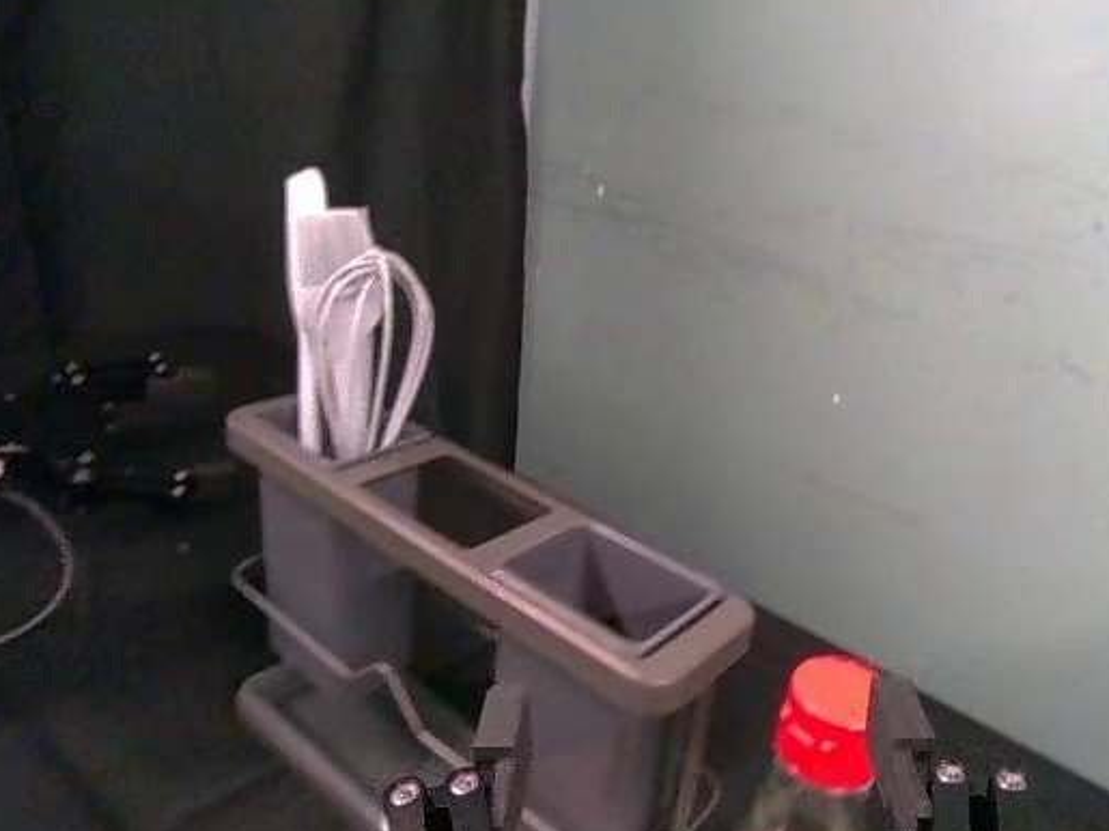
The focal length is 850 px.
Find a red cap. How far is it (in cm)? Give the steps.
Pixel: (821, 728)
Edges: (825, 657), (825, 789)
Apparent span = 789 - 657 = 132 px
Actual span ≈ 3.5 cm
Distance = focal length · actual span / apparent span = 850 · 3.5 / 132 = 22.5 cm
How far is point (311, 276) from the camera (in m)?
0.344
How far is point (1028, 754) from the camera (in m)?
0.459
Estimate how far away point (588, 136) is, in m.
0.928
